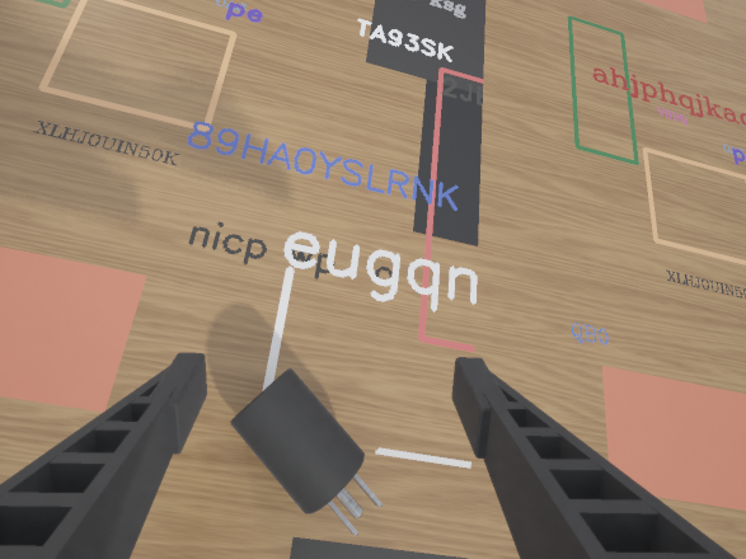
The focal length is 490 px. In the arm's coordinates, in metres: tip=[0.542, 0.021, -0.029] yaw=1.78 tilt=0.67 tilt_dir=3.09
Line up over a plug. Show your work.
Plug: pixel (304, 447)
Where the gripper would land if lowered vertically: (301, 393)
Offset right in the picture ≈ 0.001 m
Offset up in the picture ≈ -0.019 m
Picture right, in the arm's axes = (cos(yaw), sin(yaw)) = (cos(1.78), sin(1.78)) = (-0.208, 0.978)
Picture up, in the arm's axes = (-sin(yaw), cos(yaw)) = (-0.978, -0.208)
Move = offset right * picture right + offset up * picture up = 0.001 * (-0.208, 0.978) + (-0.019) * (-0.978, -0.208) = (0.018, 0.005) m
Goal = tip + move = (0.542, 0.021) + (0.018, 0.005) = (0.560, 0.026) m
Distance to move = sqrt(0.018^2 + 0.005^2) = 0.019 m
Lined up to begin with (within 0.02 m)? 0.019 < 0.02, so yes
